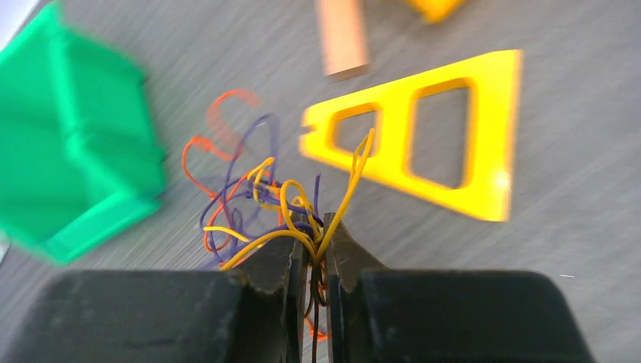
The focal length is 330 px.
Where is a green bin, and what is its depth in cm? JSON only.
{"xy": [83, 181], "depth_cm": 32.9}
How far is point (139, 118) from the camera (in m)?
0.296
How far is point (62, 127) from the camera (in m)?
0.336
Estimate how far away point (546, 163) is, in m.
0.179
